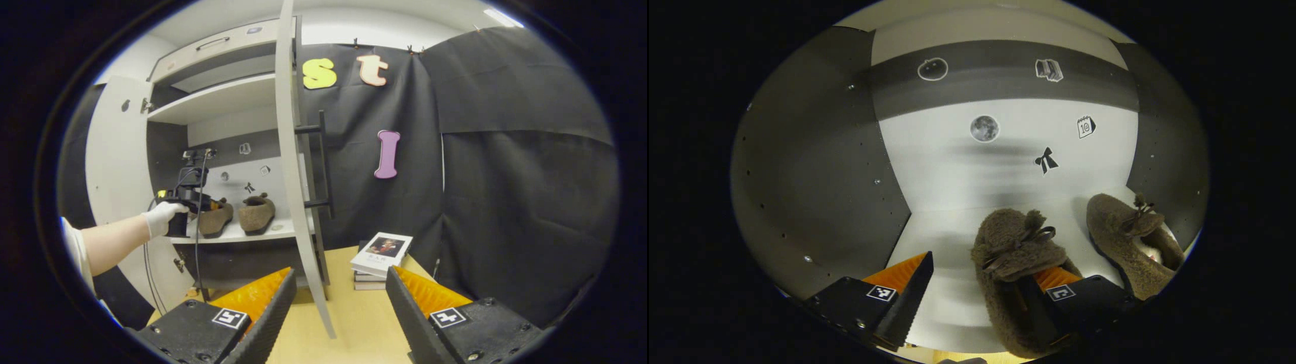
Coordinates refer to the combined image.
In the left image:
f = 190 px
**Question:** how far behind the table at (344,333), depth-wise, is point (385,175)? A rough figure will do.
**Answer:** 641 mm

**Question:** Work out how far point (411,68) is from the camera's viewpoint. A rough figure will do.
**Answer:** 900 mm

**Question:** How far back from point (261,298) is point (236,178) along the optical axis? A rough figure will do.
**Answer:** 614 mm

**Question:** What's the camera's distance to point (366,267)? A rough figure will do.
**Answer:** 599 mm

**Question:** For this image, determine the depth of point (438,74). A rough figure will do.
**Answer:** 792 mm

